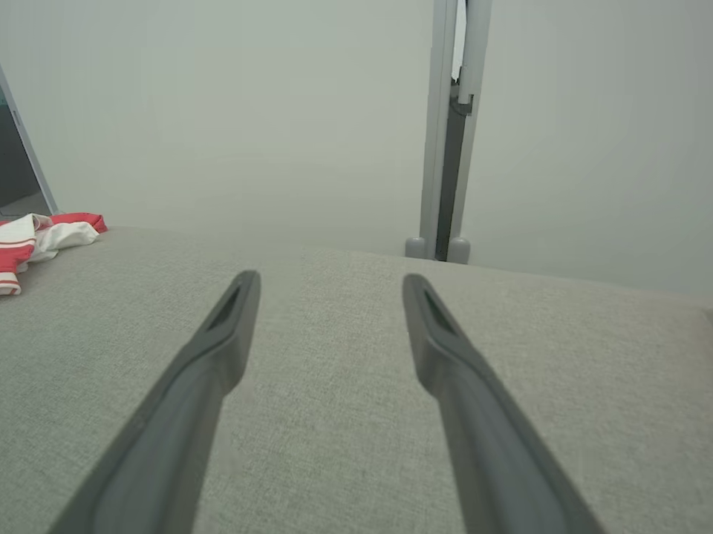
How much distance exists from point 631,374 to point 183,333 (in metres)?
0.335

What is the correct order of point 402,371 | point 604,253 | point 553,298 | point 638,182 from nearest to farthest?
1. point 402,371
2. point 553,298
3. point 638,182
4. point 604,253

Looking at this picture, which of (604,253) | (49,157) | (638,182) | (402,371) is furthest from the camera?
(49,157)

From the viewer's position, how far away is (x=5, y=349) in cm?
28.2

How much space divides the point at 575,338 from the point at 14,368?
440 mm

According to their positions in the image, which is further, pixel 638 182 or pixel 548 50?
pixel 638 182

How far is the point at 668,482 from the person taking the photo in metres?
0.190

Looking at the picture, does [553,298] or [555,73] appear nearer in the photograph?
[553,298]

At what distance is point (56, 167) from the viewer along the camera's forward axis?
2.885 ft

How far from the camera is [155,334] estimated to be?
11.55 inches

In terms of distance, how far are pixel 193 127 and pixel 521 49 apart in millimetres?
620

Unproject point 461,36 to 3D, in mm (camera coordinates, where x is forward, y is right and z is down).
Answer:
(571, 164, -363)

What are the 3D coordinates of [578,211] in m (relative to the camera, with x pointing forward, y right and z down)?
(0.641, 0.380, -0.097)

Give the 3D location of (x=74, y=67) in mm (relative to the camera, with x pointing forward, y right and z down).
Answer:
(730, -614, -435)

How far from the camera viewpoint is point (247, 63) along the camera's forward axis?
64.6 cm

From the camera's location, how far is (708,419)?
22.2cm

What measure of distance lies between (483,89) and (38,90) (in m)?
0.978

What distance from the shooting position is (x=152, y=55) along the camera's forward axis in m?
0.679

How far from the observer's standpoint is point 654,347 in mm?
282

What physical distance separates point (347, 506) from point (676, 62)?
690 millimetres

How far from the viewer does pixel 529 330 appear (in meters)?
0.298

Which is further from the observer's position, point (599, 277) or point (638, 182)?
point (599, 277)

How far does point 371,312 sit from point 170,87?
2.233ft
